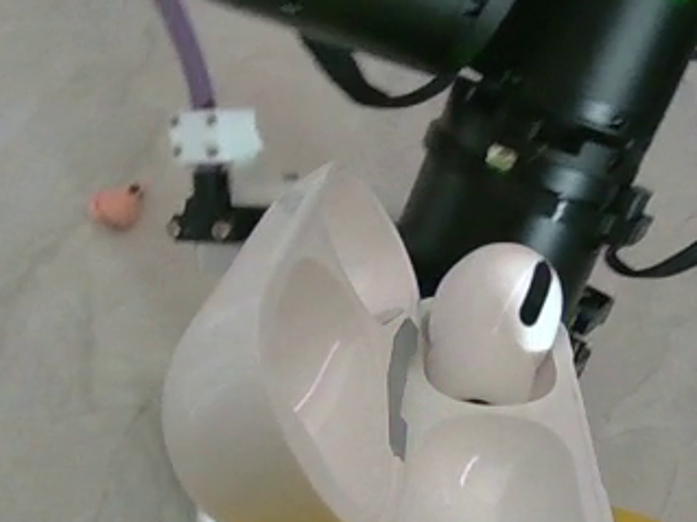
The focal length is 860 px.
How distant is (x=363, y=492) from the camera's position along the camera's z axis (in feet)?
0.224

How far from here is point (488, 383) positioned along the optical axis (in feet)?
0.302

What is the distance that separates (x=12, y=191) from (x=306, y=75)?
0.181 metres

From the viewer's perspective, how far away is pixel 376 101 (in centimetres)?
23.2

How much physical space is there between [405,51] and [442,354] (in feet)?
0.373

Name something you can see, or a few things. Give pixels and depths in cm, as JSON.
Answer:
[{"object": "reddish-orange earbud", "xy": [116, 204], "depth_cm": 39.4}]

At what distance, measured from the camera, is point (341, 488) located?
66 millimetres

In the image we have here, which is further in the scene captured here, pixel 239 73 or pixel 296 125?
pixel 239 73

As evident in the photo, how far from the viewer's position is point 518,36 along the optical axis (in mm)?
207

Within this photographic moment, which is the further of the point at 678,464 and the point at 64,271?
the point at 64,271

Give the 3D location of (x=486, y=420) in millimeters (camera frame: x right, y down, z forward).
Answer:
(14, 16, 83)

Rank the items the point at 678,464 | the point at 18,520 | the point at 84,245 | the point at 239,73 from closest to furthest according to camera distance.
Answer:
the point at 18,520 < the point at 678,464 < the point at 84,245 < the point at 239,73

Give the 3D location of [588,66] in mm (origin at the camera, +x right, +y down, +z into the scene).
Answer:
(58, -47, 199)

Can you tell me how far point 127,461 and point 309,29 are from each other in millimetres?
182

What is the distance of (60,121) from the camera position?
45.7 centimetres

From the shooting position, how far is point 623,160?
21.2 cm

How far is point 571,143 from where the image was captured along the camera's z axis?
21.0 cm

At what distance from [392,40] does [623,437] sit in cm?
20.7
